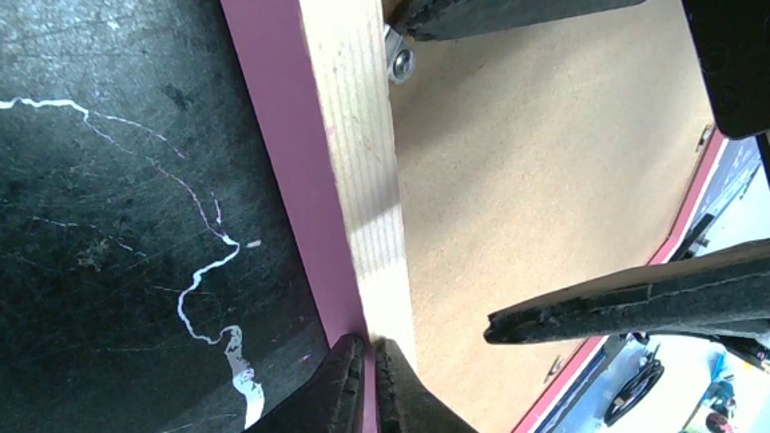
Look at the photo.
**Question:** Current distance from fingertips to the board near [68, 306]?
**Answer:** Around 7.3 centimetres, I'd say.

